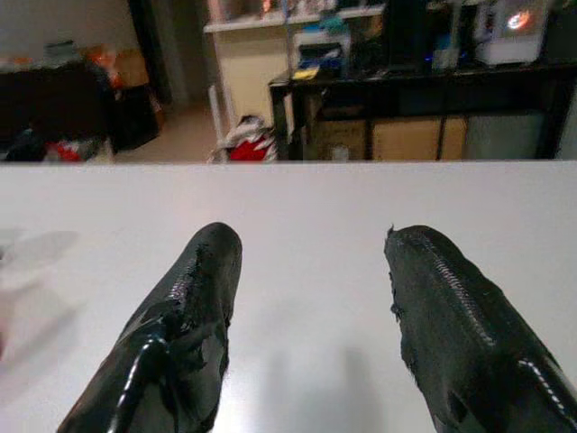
Q: Estimate the distance from the camera to the point at <318, 409>. I need it in millimeters.
A: 236
Q: Please report the distance between the lens and the point at <308, 409>. I need it in millimeters.
A: 236
Q: Less than 100 mm between the lens and the point at <78, 347>?
A: no
Q: Estimate depth: the point at <461, 314>. I need it in millimeters.
A: 64
Q: Verify: the point at <38, 310> has smaller depth from the camera than the point at <322, 356>.
A: no
Q: Could you estimate how far the point at <456, 257> is from the camera? I need it in millimeters.
A: 75
